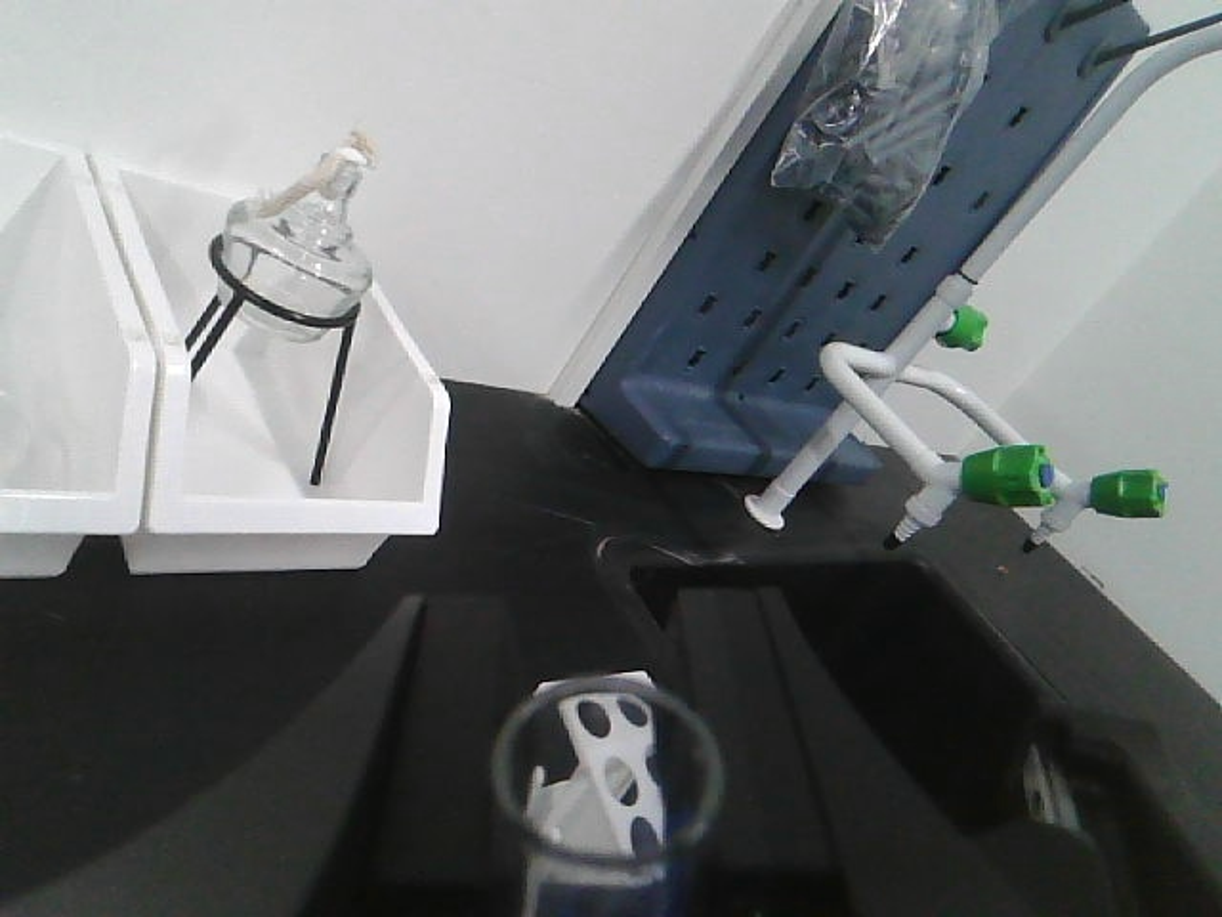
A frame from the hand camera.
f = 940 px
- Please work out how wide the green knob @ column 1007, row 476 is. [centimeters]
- I'd say 4.0 cm.
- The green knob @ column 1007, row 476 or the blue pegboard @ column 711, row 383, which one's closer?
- The green knob, it seems.
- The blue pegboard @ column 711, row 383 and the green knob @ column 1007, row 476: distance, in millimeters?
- Looks like 359 mm.
